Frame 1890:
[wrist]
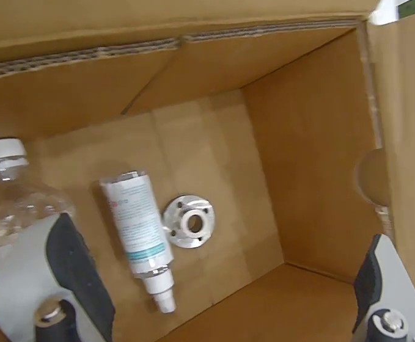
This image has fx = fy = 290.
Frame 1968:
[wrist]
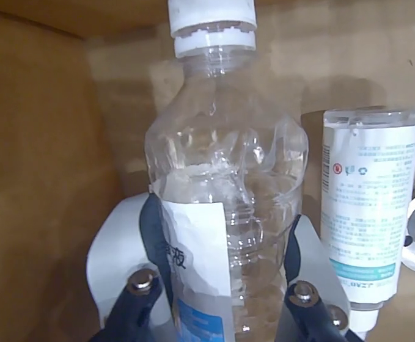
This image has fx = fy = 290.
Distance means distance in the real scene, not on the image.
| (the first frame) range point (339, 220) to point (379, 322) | 9.2 inches. |
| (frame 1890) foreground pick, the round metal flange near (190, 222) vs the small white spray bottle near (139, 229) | The small white spray bottle. |
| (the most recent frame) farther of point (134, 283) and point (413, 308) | Point (413, 308). |
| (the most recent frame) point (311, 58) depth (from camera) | 6.2 inches. |
